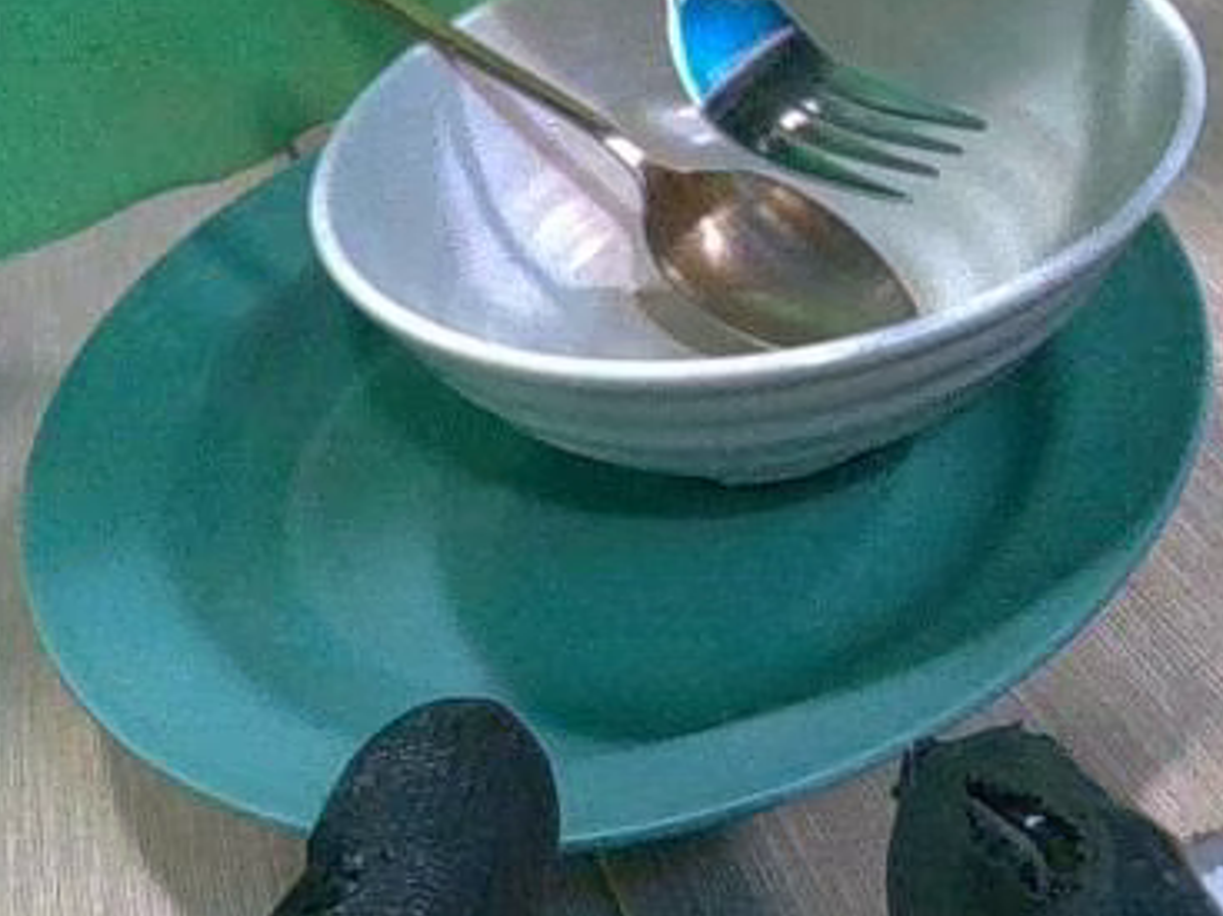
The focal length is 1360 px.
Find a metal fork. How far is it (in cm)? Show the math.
Pixel: (761, 78)
Edges: (710, 120), (784, 9)
Size in pixels = √((784 − 710)² + (120 − 9)²) = 133 px
True size ≈ 2.6 cm
Depth = focal length × true size / size in pixels = 1360 × 2.6 / 133 = 26.6 cm
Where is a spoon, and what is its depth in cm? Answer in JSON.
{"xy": [744, 244], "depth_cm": 26.2}
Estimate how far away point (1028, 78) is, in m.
0.25
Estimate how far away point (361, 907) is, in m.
0.07
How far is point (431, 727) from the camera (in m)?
0.09
